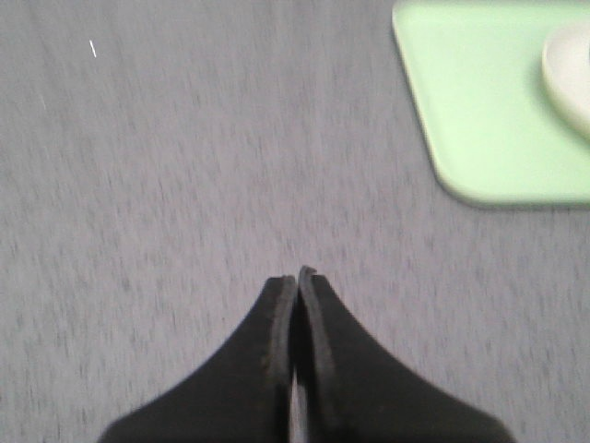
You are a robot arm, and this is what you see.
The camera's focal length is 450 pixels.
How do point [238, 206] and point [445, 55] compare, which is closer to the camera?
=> Point [238, 206].
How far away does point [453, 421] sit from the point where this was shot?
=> 0.057 metres.
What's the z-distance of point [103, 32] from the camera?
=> 0.466 metres.
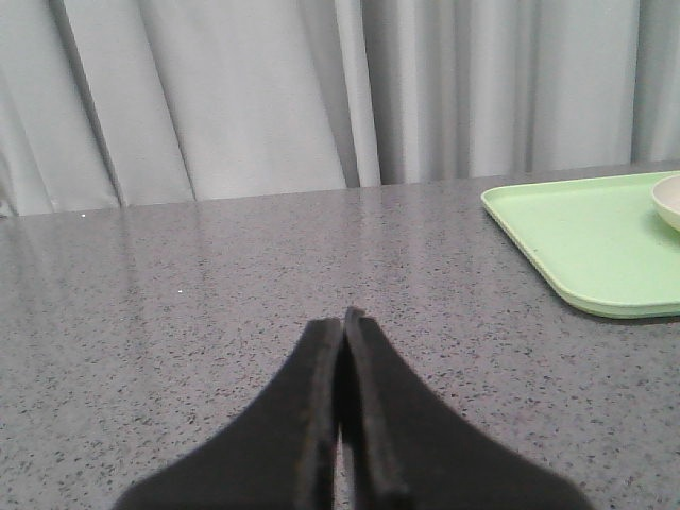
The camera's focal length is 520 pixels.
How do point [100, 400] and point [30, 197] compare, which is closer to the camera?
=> Point [100, 400].
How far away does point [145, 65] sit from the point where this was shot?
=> 0.597 metres.
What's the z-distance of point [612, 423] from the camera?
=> 0.228 metres.
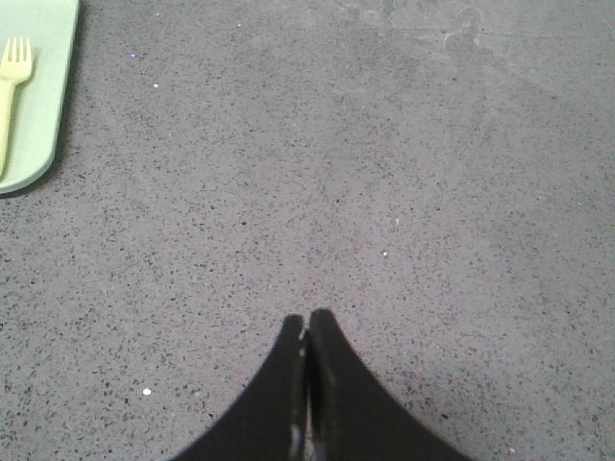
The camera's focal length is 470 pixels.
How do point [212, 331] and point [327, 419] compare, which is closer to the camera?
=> Point [327, 419].
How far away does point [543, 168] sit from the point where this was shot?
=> 0.401 metres.
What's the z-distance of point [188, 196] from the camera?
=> 0.349 metres.
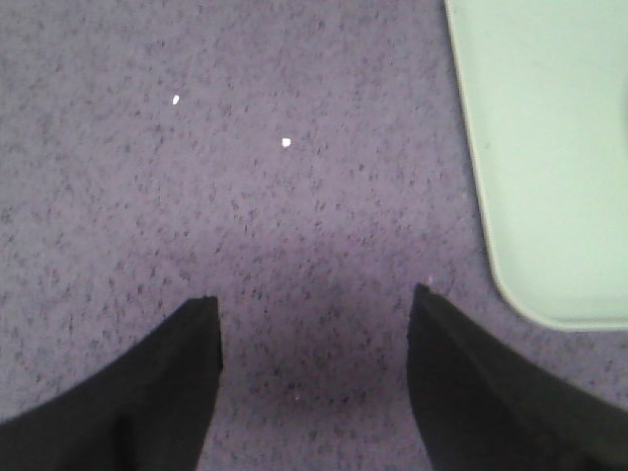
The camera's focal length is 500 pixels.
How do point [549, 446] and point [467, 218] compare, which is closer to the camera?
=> Point [549, 446].
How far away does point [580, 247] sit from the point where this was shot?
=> 0.287 metres.
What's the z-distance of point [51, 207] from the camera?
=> 0.277 metres.
